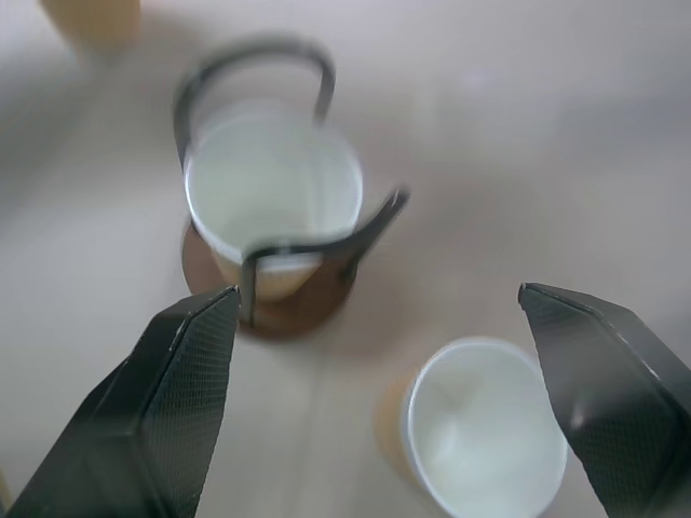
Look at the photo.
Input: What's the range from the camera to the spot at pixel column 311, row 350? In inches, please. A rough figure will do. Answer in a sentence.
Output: Relative to the camera, the spot at pixel column 311, row 350 sits at a depth of 10 in.
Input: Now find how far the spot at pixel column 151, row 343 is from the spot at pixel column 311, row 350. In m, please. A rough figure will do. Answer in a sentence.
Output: Between the spot at pixel column 311, row 350 and the spot at pixel column 151, row 343, the distance is 0.19 m.
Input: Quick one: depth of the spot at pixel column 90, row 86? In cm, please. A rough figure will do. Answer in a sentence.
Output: In this image, the depth of the spot at pixel column 90, row 86 is roughly 28 cm.
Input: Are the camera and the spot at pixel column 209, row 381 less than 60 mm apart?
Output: no
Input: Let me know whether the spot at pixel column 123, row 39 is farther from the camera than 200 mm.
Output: yes
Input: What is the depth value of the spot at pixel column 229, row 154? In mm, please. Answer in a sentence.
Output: The z-distance from the camera to the spot at pixel column 229, row 154 is 195 mm.
